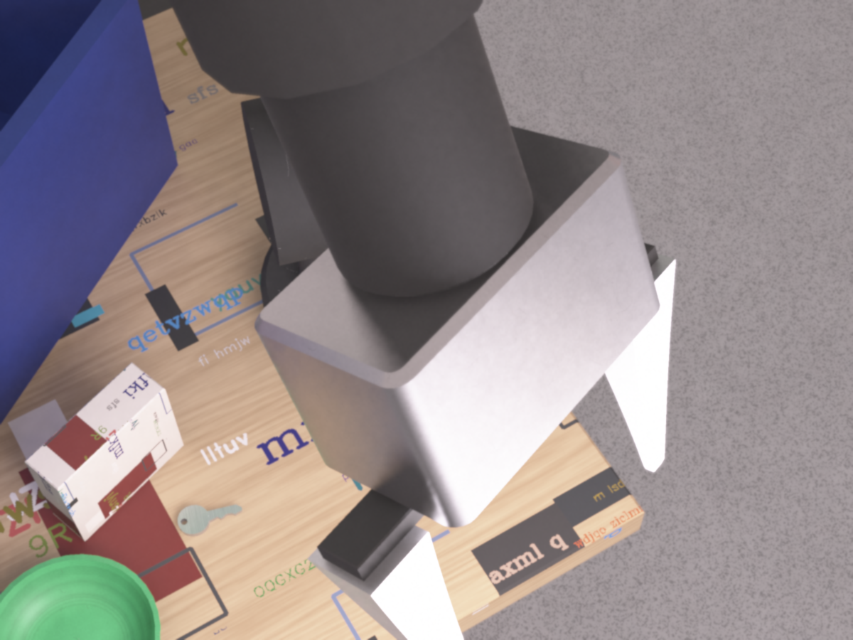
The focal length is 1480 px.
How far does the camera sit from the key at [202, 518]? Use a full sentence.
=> The z-distance from the camera to the key at [202, 518] is 87 centimeters.
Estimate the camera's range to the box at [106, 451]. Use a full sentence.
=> The scene depth at the box at [106, 451] is 83 centimeters.
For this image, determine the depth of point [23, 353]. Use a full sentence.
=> The depth of point [23, 353] is 90 centimeters.
